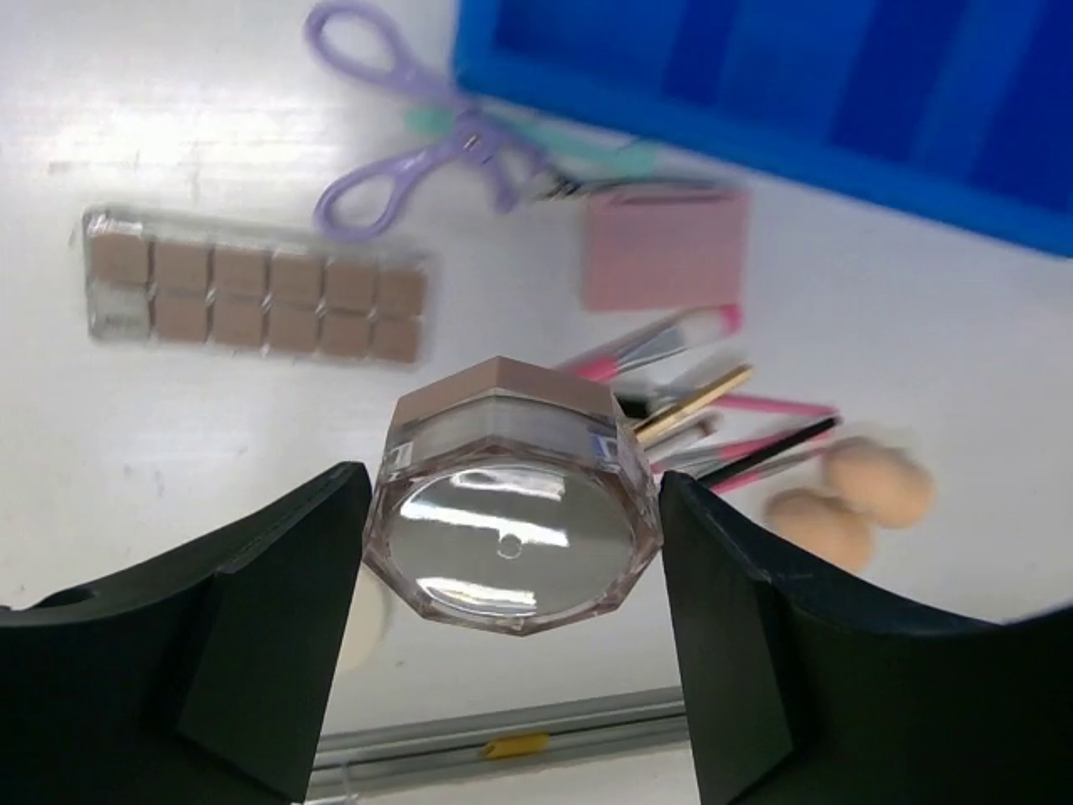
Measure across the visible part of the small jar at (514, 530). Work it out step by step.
Actual size ≈ 6.4 cm
Endpoints: (492, 630), (550, 368)
Size in the image = sqrt((550 - 492)^2 + (630 - 368)^2) = 268 px
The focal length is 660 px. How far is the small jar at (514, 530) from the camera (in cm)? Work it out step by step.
Distance = focal length * actual size / size in the image = 660 * 6.4 / 268 = 15.8 cm
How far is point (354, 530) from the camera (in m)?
0.14
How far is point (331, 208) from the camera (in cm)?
26.3
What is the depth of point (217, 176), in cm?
25.1
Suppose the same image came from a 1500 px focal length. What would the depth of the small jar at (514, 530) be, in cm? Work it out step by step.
Distance = focal length * actual size / size in the image = 1500 * 6.4 / 268 = 35.8 cm
